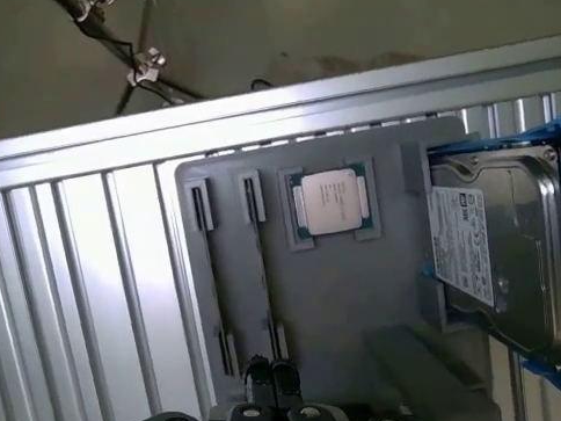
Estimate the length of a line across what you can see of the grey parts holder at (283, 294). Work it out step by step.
Actual size ≈ 19.4 cm
Edge pixels: (317, 140), (359, 399)
Apparent size = √((359 − 317)² + (399 − 140)²) = 262 px
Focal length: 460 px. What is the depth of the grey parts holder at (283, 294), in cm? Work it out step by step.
Distance = focal length × actual size / apparent size = 460 × 19.4 / 262 = 34.1 cm
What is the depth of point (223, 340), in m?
0.319
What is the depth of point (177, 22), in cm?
116.9
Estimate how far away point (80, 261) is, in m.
0.350
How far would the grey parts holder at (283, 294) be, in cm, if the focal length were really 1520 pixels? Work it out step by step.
Distance = focal length × actual size / apparent size = 1520 × 19.4 / 262 = 112.5 cm
